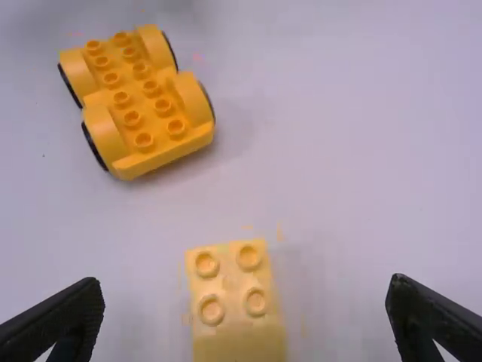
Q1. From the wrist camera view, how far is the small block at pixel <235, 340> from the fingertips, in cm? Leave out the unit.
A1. 1.6

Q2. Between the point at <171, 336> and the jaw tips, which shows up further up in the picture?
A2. the jaw tips

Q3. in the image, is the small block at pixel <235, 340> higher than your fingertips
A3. no

